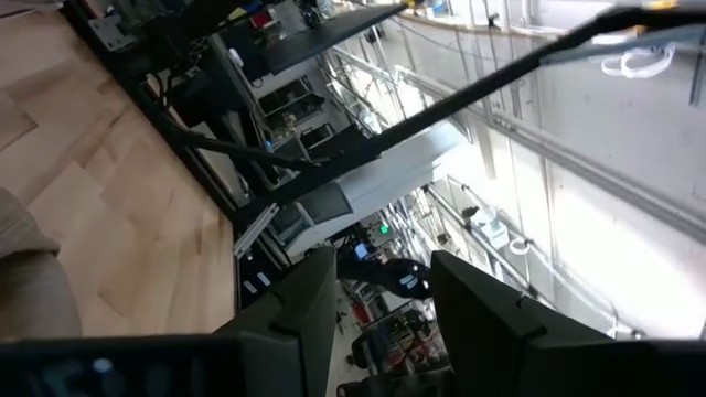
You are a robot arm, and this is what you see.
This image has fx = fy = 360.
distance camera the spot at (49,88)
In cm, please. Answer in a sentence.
From where the picture was taken, the spot at (49,88) is about 53.5 centimetres away.
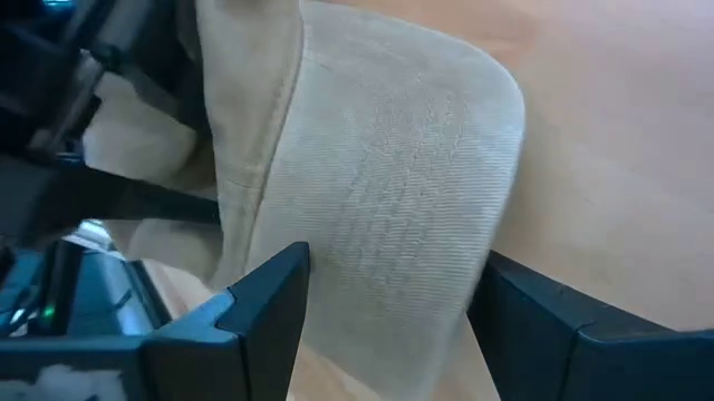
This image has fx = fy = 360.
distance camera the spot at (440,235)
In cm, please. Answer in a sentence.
From where the picture was taken, the spot at (440,235) is about 9.3 centimetres away.
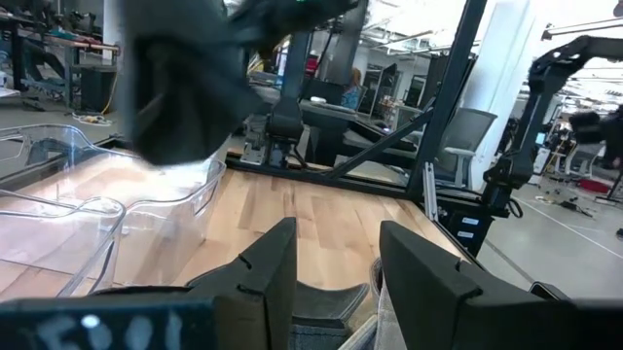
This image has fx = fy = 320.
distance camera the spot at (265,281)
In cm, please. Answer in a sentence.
From where the picture was taken, the spot at (265,281) is about 6.4 centimetres away.
